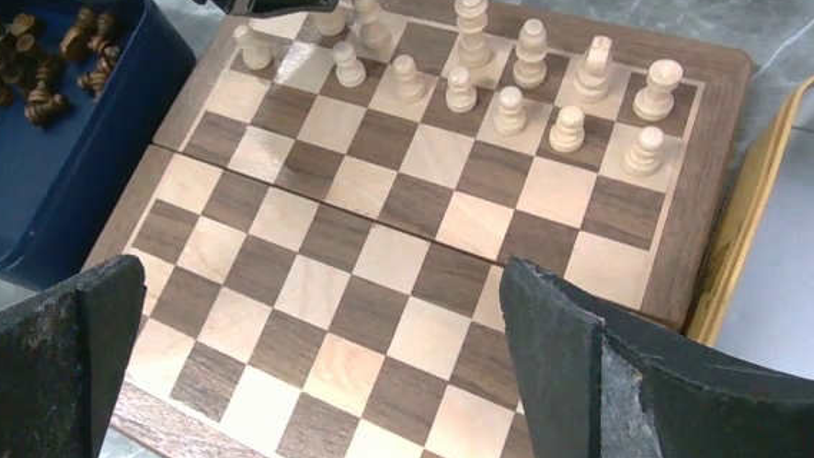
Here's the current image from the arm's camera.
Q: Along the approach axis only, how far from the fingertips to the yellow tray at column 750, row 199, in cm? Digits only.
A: 8.2
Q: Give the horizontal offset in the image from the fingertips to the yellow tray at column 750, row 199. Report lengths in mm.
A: right by 174
